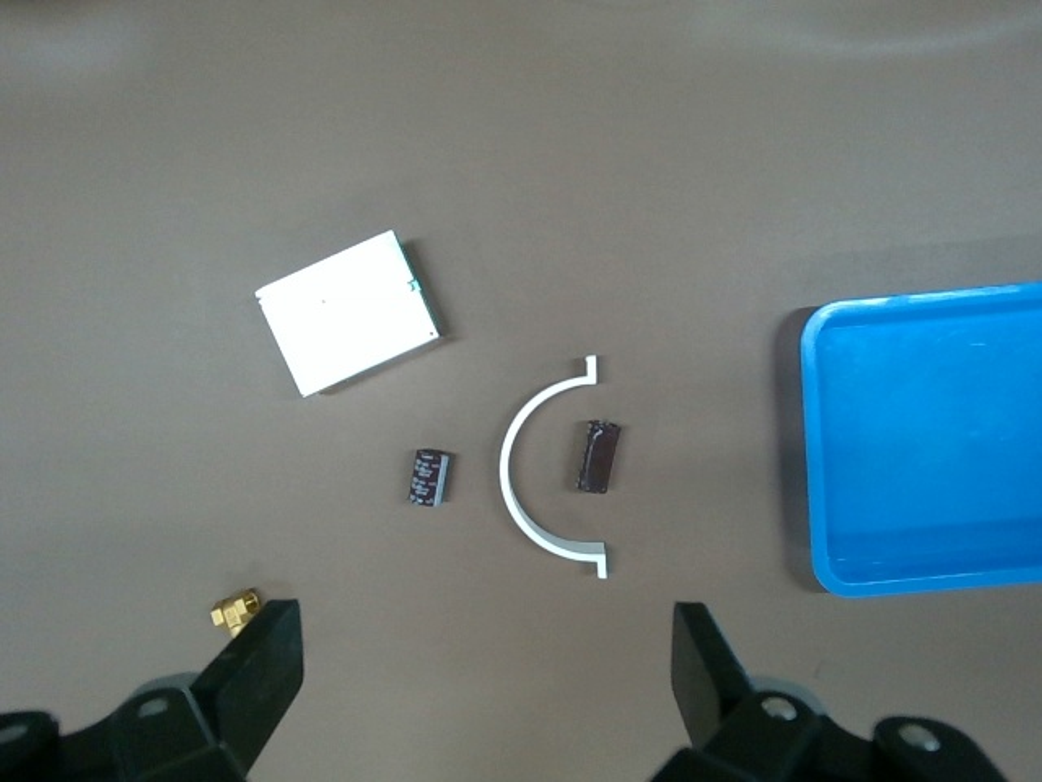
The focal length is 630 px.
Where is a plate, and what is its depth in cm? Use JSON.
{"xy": [349, 311], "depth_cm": 53.4}
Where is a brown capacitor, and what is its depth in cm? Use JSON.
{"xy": [596, 456], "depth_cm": 55.6}
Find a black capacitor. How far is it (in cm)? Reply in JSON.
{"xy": [432, 476], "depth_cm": 55.7}
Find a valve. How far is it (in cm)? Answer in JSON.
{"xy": [235, 611], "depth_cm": 57.6}
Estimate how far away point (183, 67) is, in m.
0.56
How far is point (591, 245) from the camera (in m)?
0.57
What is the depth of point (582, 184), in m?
0.56
